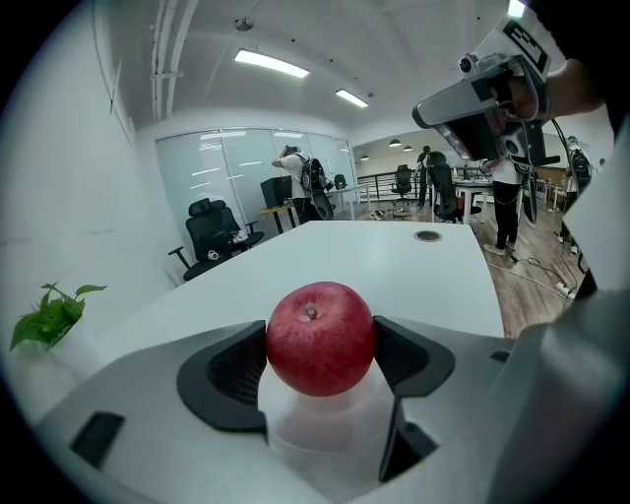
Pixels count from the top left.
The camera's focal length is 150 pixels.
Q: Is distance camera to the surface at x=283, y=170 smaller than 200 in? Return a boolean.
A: true
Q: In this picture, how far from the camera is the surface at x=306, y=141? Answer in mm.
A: 3224
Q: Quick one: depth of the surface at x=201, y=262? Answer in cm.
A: 156.5
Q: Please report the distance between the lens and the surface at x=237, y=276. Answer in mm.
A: 346
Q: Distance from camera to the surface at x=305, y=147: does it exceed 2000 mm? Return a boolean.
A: true
